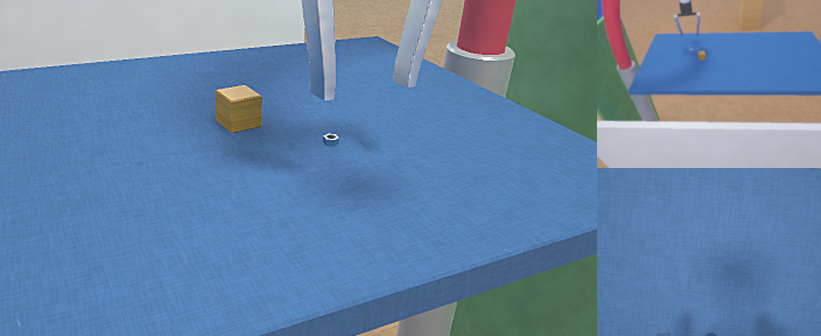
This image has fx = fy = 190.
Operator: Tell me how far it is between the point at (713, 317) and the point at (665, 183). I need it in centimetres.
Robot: 15.1 cm.
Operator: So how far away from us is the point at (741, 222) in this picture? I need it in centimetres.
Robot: 19.8 cm.
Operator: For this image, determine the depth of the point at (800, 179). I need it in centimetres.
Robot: 19.1 cm.
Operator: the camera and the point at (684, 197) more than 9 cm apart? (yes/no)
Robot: Yes.
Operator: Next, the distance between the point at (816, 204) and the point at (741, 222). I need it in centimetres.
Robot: 7.8 cm.
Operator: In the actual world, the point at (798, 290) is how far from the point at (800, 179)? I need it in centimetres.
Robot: 11.6 cm.
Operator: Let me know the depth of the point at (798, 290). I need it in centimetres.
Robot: 21.6 cm.
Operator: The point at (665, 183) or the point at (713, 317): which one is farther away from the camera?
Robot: The point at (713, 317).
